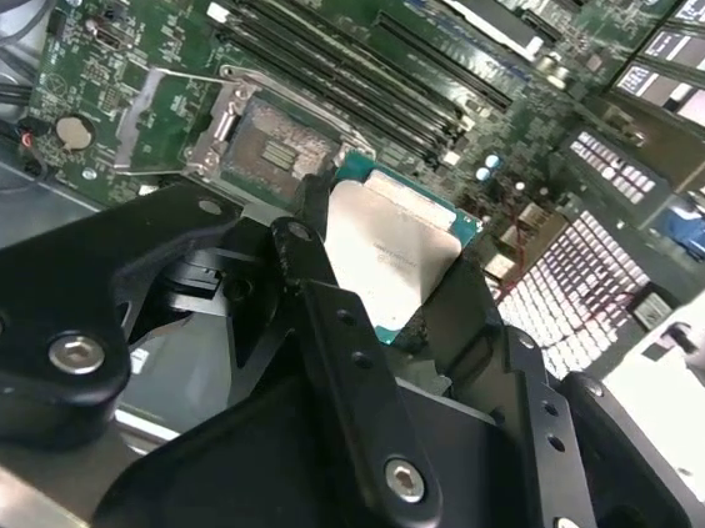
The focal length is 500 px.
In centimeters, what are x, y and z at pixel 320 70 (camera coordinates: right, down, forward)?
(-1.8, -11.0, 28.0)

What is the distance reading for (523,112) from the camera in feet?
0.962

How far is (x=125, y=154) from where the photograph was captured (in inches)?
9.88

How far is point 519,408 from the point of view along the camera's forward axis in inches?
3.58

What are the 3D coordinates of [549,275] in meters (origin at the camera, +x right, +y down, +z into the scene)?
(0.114, 0.007, 0.286)

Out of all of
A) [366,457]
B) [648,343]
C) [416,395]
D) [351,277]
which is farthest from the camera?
[648,343]

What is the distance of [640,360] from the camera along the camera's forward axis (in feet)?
0.631

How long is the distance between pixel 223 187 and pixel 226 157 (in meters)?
0.021

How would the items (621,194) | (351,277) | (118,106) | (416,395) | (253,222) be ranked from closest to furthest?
(416,395), (253,222), (351,277), (621,194), (118,106)

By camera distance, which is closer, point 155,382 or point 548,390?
point 548,390

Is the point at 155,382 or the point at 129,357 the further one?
the point at 155,382

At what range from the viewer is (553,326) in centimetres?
26.2

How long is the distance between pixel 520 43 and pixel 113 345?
206 mm

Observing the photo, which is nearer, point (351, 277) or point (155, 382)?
point (351, 277)

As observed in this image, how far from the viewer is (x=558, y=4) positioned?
26.3cm

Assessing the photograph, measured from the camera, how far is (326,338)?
0.260 feet

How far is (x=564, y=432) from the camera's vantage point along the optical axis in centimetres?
8.9

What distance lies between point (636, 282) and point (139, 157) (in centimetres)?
28.8

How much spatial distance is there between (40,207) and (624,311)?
323mm

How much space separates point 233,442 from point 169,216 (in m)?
0.049

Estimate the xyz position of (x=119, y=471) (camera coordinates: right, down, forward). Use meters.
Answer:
(-0.029, 0.025, 0.060)

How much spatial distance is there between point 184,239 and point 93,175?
26.7 cm

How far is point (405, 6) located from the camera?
10.45 inches
